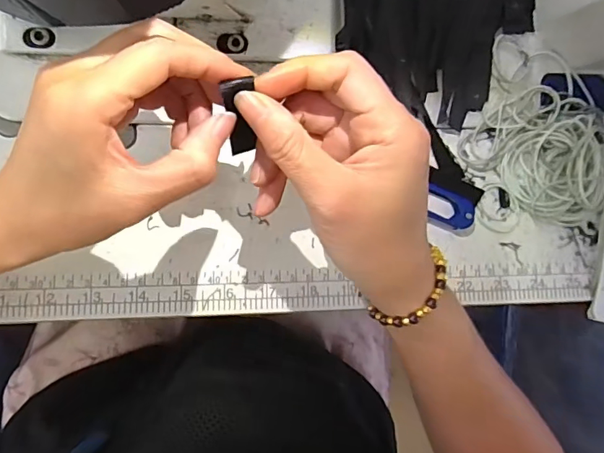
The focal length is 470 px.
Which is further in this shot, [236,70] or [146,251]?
[146,251]

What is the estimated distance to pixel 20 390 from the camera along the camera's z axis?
1.454ft

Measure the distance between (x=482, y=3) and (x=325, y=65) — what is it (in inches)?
6.76

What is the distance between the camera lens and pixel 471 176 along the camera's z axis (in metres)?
0.331

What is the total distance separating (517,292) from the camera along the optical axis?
0.333 m

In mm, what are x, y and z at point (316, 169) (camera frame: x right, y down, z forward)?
(5, -25, 200)

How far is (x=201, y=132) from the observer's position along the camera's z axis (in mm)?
186

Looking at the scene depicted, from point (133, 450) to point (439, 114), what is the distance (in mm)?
288

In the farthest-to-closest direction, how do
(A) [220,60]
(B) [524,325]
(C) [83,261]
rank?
(B) [524,325], (C) [83,261], (A) [220,60]

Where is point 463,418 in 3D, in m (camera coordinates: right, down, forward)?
(0.089, 0.107, 0.293)

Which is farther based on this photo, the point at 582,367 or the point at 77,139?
the point at 582,367

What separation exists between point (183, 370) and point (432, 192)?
9.10 inches

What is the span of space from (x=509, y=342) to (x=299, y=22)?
0.679 m

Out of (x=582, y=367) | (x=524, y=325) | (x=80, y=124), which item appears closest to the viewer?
(x=80, y=124)

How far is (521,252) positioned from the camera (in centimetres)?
33.5

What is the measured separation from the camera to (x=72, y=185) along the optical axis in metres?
0.174

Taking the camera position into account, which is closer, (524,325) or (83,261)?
(83,261)

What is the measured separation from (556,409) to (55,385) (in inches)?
25.30

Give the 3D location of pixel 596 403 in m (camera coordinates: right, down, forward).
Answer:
(0.361, 0.216, 0.660)

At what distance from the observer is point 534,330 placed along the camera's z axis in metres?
0.764

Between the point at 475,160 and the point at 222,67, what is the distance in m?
0.204

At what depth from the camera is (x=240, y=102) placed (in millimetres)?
200

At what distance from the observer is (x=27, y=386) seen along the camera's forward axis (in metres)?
0.438
